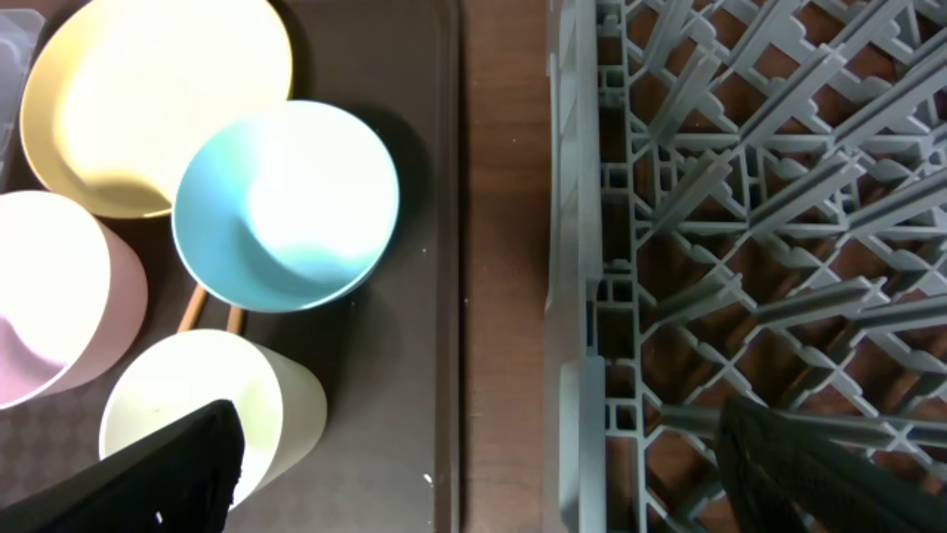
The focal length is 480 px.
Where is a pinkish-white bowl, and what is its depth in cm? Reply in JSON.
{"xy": [74, 286], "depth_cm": 29.3}
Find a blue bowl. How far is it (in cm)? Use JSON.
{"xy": [284, 212], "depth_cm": 29.0}
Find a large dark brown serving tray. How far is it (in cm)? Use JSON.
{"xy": [376, 46], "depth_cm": 32.9}
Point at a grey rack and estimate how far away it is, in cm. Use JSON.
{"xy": [758, 222], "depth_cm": 25.8}
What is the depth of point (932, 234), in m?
0.252
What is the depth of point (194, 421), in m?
0.082
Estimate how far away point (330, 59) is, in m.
0.329
